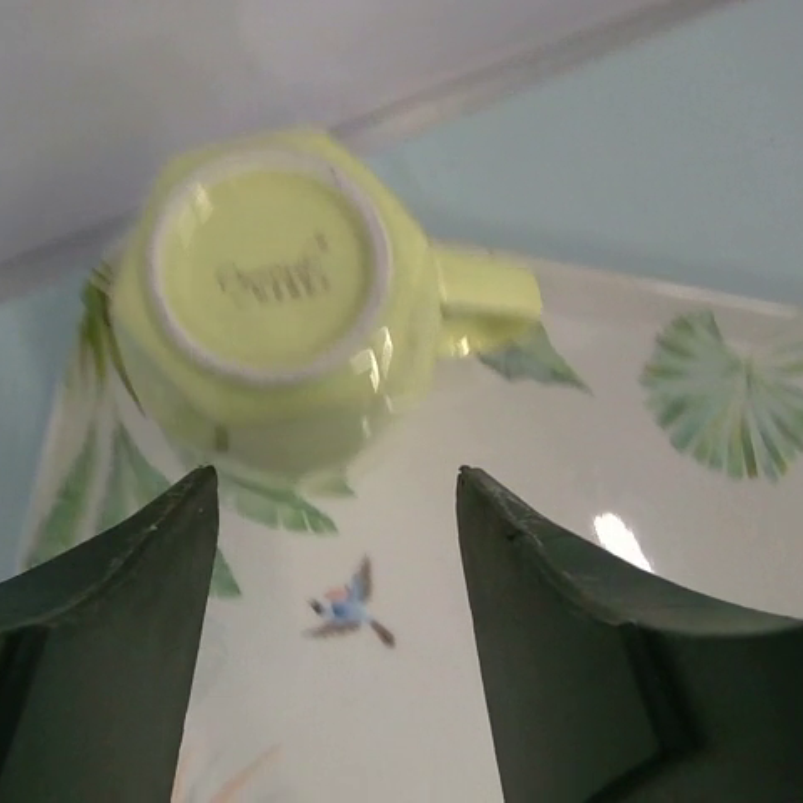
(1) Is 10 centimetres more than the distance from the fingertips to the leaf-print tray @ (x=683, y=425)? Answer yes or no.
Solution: no
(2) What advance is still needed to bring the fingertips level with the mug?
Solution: about 1.3 centimetres
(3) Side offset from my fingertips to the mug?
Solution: left by 1.0 centimetres
